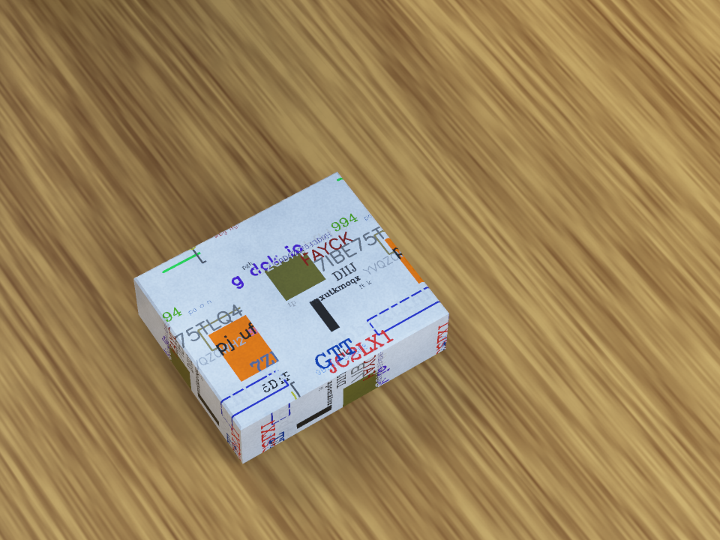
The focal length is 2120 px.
- Can you tell how far the spot at column 367, row 106 is from the camera? Use m. Use a full sentence.
- The distance between the camera and the spot at column 367, row 106 comes out to 0.824 m.
- Tell me how far into the scene the box at column 291, row 315 sits, measured from the camera. Use m. Use a full sentence.
- From the viewpoint of this photo, the box at column 291, row 315 is 0.742 m away.
- Estimate depth: the spot at column 418, row 278. Use m. Use a full sentence.
- The distance from the camera to the spot at column 418, row 278 is 0.751 m.
- Compute the norm of the vector from the box at column 291, row 315 to the spot at column 373, row 367. Use m. Use a full sentence.
- The estimated distance from the spot at column 373, row 367 to the box at column 291, row 315 is 0.034 m.
- What's the depth to the spot at column 43, row 325? Use m. Use a full sentence.
- From where the picture was taken, the spot at column 43, row 325 is about 0.769 m away.
